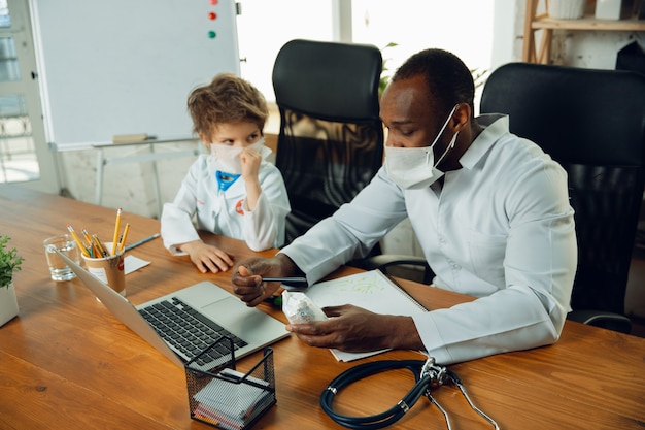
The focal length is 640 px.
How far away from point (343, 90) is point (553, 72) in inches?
25.8

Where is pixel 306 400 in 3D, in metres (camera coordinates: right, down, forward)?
(-0.03, 0.30, 1.03)

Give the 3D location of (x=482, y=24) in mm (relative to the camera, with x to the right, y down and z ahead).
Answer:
(693, -825, 2785)

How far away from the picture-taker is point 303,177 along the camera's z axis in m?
2.20

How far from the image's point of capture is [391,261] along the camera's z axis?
172cm

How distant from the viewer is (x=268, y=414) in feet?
3.29

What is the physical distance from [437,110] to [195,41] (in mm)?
1875

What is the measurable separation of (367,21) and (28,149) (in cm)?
205

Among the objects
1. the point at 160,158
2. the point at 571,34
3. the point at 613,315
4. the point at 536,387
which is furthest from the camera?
the point at 160,158

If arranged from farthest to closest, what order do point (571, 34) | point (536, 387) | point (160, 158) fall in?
point (160, 158), point (571, 34), point (536, 387)

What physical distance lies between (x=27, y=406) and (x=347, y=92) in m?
1.29

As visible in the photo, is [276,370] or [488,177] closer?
[276,370]

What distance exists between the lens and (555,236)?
1.24m

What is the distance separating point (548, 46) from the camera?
250 cm

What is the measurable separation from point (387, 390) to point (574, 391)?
30 cm

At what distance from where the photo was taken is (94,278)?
1153 millimetres

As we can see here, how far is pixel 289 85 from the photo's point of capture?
2121 mm

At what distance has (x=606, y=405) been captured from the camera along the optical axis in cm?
100

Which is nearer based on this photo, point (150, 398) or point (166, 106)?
point (150, 398)

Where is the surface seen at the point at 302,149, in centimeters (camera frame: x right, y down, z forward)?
(-7, -22, 219)

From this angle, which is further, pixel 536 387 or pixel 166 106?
pixel 166 106

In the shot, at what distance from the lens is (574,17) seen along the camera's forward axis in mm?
2301

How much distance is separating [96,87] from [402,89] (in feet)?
6.69
